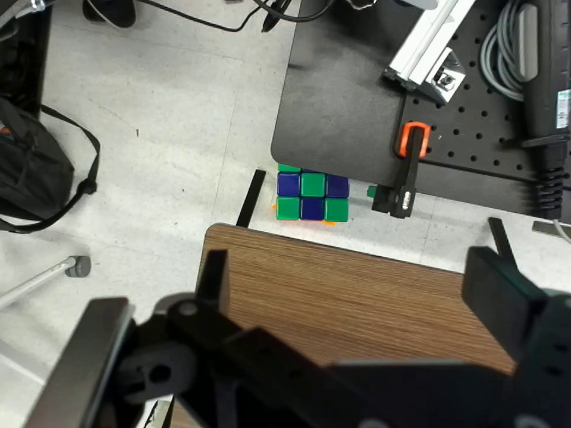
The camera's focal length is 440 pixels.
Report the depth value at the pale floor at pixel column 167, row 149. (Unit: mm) 1377
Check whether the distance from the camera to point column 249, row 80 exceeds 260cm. No.
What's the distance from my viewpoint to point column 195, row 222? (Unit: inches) 54.8
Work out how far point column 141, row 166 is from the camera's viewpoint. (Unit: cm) 138.8
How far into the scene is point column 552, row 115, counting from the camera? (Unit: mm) 482
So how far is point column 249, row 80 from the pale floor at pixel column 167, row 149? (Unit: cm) 33.6
